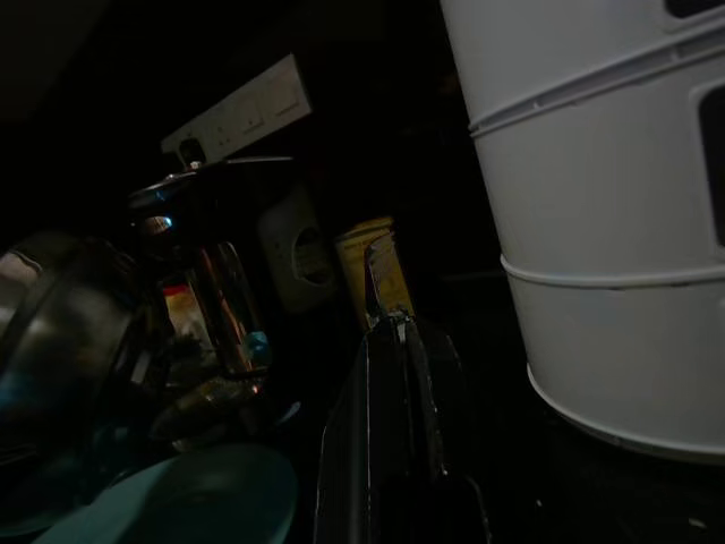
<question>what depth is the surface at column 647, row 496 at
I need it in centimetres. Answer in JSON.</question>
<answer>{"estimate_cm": 22.9}</answer>
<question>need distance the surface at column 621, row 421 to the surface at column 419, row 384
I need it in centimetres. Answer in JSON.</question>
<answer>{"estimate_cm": 24.2}</answer>
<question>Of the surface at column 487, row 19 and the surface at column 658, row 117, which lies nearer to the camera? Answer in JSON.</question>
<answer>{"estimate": "surface at column 658, row 117"}</answer>
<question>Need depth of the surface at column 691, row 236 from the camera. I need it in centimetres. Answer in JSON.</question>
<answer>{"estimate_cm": 20.9}</answer>
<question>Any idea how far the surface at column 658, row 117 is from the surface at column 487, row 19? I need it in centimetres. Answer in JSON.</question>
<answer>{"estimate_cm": 10.3}</answer>
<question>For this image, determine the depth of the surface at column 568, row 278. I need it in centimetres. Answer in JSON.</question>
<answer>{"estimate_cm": 25.9}</answer>
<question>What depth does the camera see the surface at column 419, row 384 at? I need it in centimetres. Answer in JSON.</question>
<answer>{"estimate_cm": 7.7}</answer>
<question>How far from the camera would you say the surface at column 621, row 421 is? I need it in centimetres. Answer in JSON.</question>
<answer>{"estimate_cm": 26.1}</answer>
